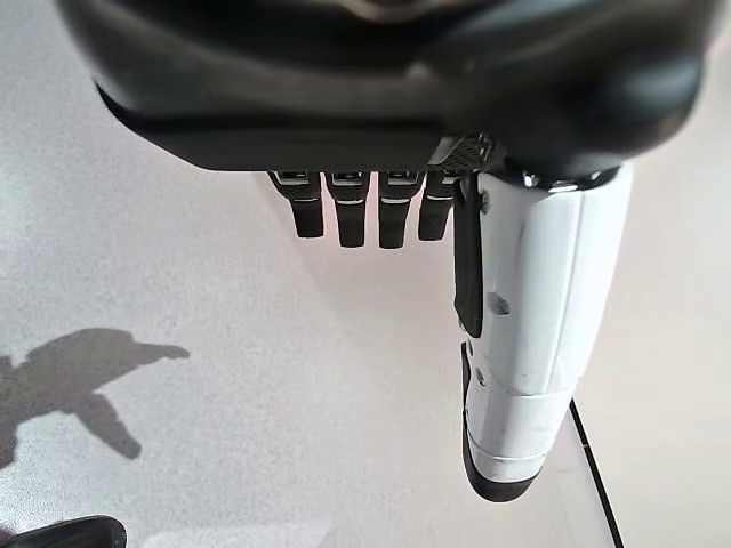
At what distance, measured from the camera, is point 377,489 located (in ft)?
2.42

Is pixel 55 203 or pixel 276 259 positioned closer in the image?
pixel 55 203

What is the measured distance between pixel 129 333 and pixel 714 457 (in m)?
1.63

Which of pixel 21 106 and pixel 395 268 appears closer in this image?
pixel 21 106

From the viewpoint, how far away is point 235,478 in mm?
560

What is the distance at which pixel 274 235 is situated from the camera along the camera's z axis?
82.4 cm

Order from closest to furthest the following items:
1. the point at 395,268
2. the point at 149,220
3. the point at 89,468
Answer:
the point at 89,468 → the point at 149,220 → the point at 395,268

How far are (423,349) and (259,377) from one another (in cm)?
51.2

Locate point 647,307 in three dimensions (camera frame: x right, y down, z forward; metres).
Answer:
(0.991, 0.141, 1.370)

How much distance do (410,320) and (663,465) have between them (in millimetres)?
1006

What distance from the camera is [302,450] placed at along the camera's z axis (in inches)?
25.93

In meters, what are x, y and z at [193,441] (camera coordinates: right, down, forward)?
(-0.266, 0.250, 0.541)

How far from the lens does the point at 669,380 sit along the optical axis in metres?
1.28

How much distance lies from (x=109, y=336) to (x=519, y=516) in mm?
1093

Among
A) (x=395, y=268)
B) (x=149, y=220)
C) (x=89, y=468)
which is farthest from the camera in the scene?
(x=395, y=268)

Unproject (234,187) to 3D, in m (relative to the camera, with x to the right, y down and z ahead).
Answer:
(-0.304, -0.174, 0.794)

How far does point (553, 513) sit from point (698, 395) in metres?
0.62

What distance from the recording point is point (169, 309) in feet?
1.93

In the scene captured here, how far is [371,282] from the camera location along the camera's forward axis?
1.01 metres

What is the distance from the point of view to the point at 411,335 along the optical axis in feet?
3.41

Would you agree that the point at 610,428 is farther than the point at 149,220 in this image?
Yes

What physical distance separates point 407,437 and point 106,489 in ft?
1.90

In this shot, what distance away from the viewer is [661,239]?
1387 millimetres
